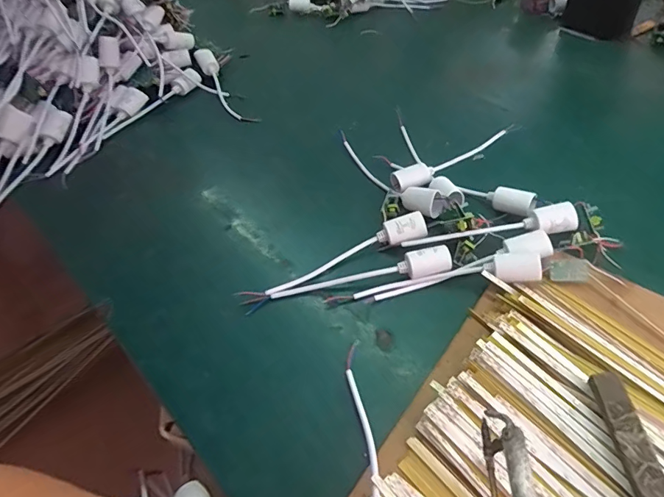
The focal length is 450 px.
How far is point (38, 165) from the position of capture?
2.209 ft

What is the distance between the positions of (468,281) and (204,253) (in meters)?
0.289

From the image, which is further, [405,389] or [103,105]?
[103,105]

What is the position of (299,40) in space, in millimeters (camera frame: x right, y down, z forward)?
(-63, -418, 862)

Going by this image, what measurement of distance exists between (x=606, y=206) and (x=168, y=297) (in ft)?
1.632

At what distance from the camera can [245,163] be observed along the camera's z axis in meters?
0.601

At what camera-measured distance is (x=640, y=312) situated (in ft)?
1.300

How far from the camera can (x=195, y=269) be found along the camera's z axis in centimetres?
49.8

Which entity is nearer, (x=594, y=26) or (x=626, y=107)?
(x=626, y=107)

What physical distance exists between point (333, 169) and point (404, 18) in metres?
0.500

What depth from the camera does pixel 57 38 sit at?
68.3 centimetres

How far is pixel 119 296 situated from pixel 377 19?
28.33 inches

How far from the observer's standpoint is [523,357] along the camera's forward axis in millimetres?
357

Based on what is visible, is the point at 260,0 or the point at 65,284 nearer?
the point at 260,0

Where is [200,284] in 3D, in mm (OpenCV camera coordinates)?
(-132, 35, 481)

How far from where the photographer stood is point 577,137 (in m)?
0.587

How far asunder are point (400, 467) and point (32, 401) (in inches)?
47.97

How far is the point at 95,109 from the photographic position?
71.2 centimetres

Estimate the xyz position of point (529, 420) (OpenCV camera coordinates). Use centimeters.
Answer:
(15.0, 12.9, 33.7)

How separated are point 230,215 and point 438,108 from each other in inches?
13.50

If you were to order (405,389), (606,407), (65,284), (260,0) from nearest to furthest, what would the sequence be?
(606,407), (405,389), (260,0), (65,284)

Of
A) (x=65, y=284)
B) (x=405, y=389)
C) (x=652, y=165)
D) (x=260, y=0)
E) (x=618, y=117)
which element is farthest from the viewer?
(x=65, y=284)

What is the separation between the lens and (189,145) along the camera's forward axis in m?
0.666
